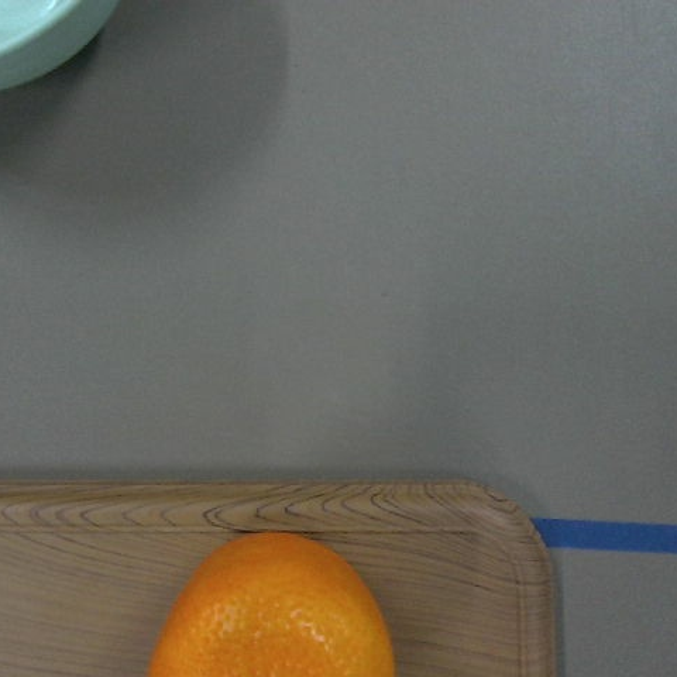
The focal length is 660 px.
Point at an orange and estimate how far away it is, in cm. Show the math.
Location: (272, 608)
Edges: (174, 605), (377, 605)
Apparent span = 377 - 174 = 203 px
True span ≈ 5.9 cm
Distance = focal length × true span / apparent span = 660 × 5.9 / 203 = 19.2 cm
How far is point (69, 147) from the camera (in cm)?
24.5
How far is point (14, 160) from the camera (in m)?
0.24
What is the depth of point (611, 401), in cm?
23.7
